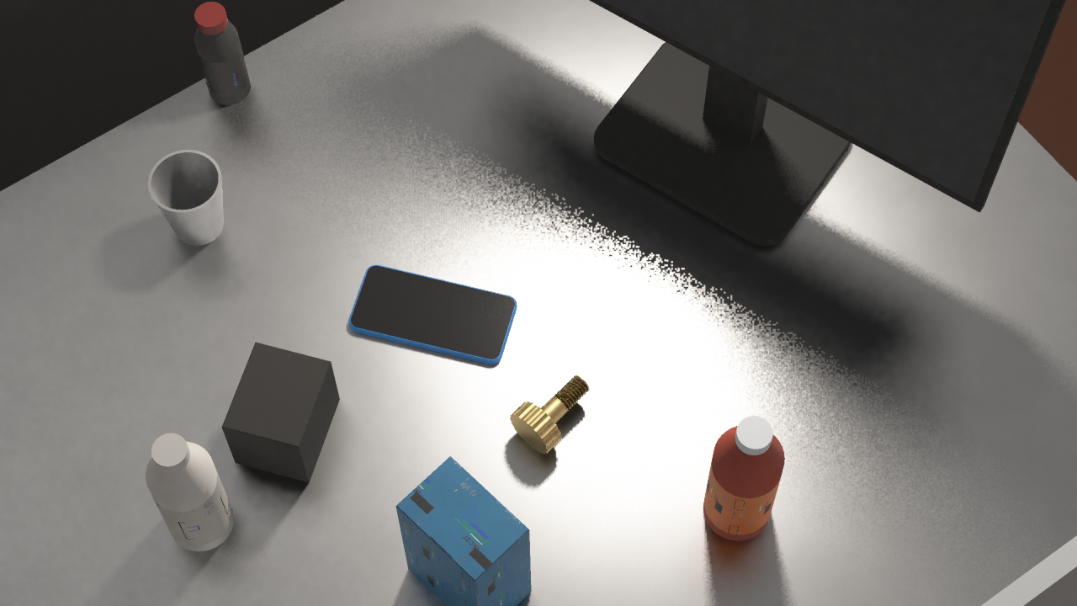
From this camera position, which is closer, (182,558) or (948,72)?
(948,72)

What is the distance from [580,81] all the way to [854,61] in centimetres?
36.1

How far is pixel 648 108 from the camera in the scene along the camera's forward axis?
1.894 m

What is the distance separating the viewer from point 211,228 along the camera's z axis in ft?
5.945

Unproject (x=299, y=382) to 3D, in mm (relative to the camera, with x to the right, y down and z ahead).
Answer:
(-212, 71, 1675)

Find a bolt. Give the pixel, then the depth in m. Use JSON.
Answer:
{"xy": [546, 417], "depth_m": 1.698}

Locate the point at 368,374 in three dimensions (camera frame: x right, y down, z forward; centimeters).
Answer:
(-15.9, 6.7, 176.9)

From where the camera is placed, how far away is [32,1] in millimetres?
1942

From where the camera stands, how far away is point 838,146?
187.2 cm

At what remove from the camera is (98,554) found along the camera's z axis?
1.688 m

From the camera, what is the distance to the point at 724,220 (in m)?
1.833

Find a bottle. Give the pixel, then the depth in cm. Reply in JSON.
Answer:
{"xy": [220, 55], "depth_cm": 183.5}

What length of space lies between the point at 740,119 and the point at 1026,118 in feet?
3.621

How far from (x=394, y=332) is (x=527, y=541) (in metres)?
0.310

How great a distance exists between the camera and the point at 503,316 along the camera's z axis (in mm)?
1788

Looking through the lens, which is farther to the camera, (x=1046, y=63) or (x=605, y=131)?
(x=1046, y=63)

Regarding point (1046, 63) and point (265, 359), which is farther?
point (1046, 63)

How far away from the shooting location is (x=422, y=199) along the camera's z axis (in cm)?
185.8

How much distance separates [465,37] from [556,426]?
0.467 meters
